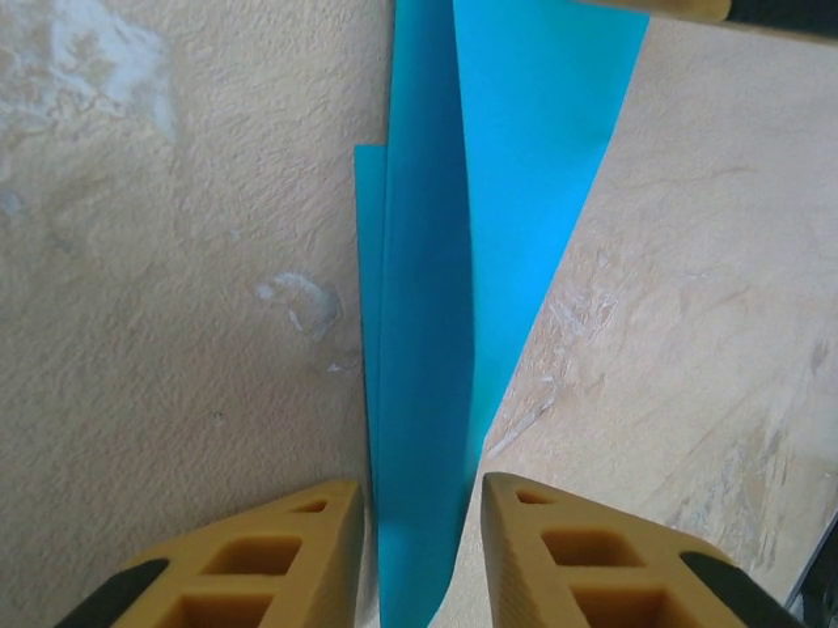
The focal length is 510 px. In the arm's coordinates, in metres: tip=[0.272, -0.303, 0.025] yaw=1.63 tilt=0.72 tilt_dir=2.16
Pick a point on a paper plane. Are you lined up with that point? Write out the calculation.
Paper plane: pixel (426, 393)
Spot straight below the gripper: (403, 488)
Error right in the image: about 0.004 m
Error up in the image: about 0.019 m
Image right, in the arm's axes = (cos(yaw), sin(yaw)) = (cos(1.63), sin(1.63)) = (-0.059, 0.998)
Image up, in the arm's axes = (-sin(yaw), cos(yaw)) = (-0.998, -0.059)
Move = error right * image right + error up * image up = 0.004 * (-0.059, 0.998) + 0.019 * (-0.998, -0.059) = (-0.019, 0.003) m
Target = tip + move = (0.272, -0.303) + (-0.019, 0.003) = (0.253, -0.300) m
Length of the move = sqrt((-0.019)^2 + 0.003^2) = 0.019 m
Lined up (within 0.02 m)? 0.019 < 0.02, so yes
